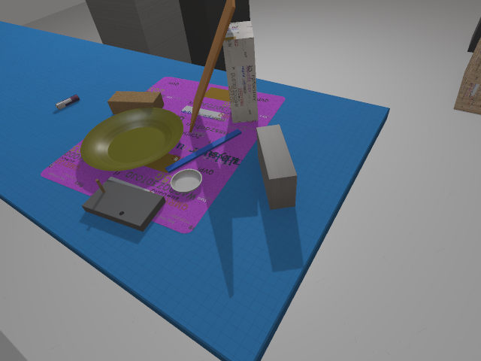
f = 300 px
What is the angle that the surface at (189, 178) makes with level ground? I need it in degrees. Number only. 1
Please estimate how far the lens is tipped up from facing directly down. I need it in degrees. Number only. 45
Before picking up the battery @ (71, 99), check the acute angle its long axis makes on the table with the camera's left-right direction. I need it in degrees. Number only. 47
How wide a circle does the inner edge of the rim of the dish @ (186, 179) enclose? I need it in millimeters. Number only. 46
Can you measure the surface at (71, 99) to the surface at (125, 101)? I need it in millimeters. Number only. 165
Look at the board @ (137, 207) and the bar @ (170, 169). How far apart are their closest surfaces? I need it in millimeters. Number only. 54
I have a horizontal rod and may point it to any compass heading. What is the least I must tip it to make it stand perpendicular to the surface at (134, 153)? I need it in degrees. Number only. 90
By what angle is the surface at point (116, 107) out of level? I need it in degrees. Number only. 90
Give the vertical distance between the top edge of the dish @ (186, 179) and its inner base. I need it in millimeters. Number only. 7
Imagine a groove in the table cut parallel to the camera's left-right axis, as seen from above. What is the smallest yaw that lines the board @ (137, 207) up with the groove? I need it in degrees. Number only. 23
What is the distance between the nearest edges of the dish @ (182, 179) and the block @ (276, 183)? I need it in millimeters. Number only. 94
